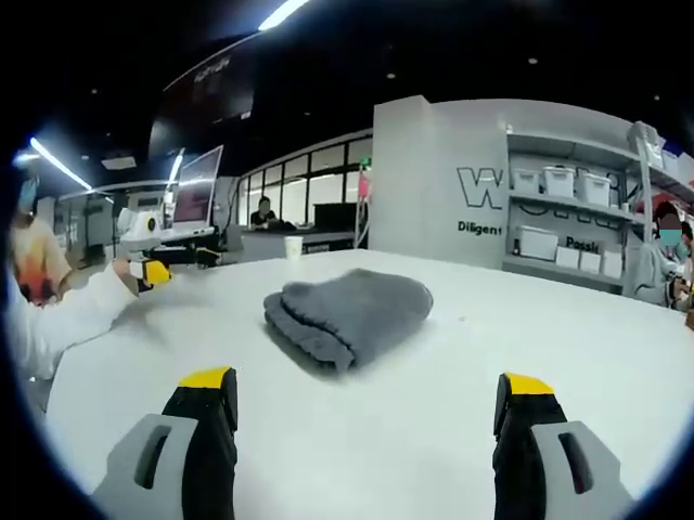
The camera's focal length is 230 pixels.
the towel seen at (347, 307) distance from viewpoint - 0.273 metres.
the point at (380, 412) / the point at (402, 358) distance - 0.092 metres.
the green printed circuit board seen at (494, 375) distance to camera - No green printed circuit board visible.
